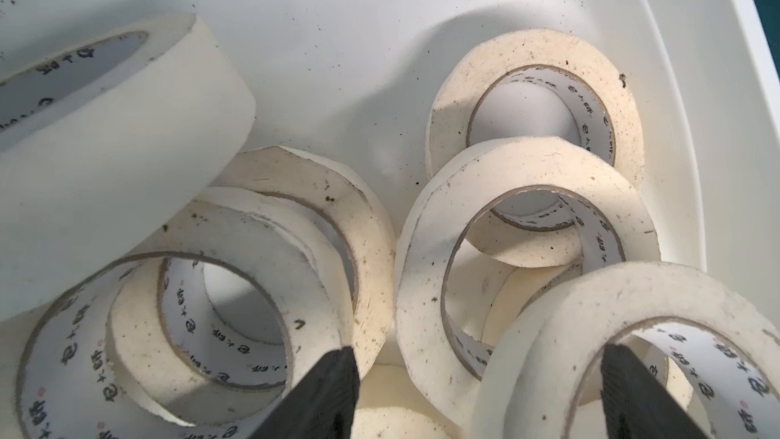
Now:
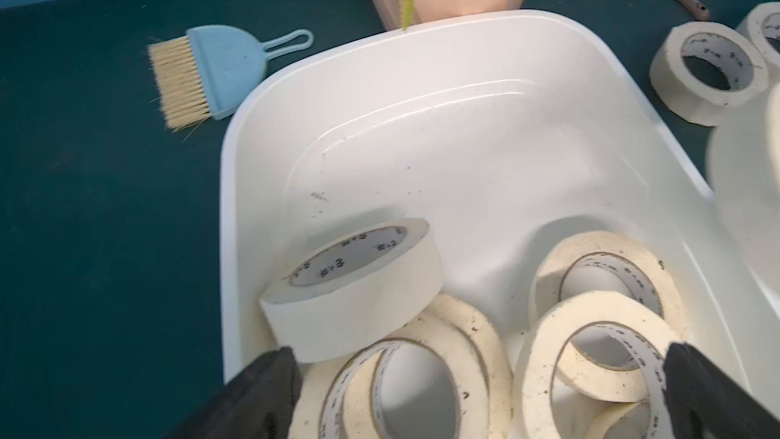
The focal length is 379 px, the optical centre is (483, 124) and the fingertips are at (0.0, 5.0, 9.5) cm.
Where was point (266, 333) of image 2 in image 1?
out of view
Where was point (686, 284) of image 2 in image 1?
[654, 105]
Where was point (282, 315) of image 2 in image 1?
out of view
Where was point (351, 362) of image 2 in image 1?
[62, 304]
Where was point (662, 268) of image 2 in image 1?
[623, 85]
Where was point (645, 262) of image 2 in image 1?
[600, 78]
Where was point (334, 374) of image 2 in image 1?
[27, 331]
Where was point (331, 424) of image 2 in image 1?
[81, 375]
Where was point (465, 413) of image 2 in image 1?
[300, 350]
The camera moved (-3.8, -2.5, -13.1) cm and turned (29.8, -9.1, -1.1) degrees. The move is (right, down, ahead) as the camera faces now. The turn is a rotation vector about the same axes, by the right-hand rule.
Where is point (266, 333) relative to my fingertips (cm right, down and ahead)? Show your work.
In image 1: out of view, so can't triangulate
Depth ~ 23.4 cm
Right of the camera ~ -13.4 cm
Down from the camera ~ 12.0 cm
From the fingertips = (right, down, depth) - fingertips = (-13.4, 12.0, 23.4) - (0.0, 5.0, 9.5) = (-13.4, 7.0, 13.9) cm
Between the fingers? no
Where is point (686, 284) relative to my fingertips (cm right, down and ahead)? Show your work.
In image 1: (654, 105)
Lens distortion: small
With the camera's turn undone = (654, 105) rotated by (-29.8, 9.1, 1.1) degrees = (761, 331)
Parallax in x = 761 - 686 = 75 px
Pixels from centre = 761 - 483 = 278 px
Depth = (focal length * move right - pixels from centre * move ahead) / parallax = (379 * (-3.8) - 278 * (-13.1)) / 75 = (-1440.2 - (-3641.8)) / 75 = 2201.6 / 75 = 29.4 cm
Right of the camera ~ 15.8 cm
Down from the camera ~ 11.5 cm
From the fingertips = (right, down, depth) - fingertips = (15.8, 11.5, 29.4) - (0.0, 5.0, 9.5) = (15.8, 6.5, 19.9) cm
Between the fingers? no
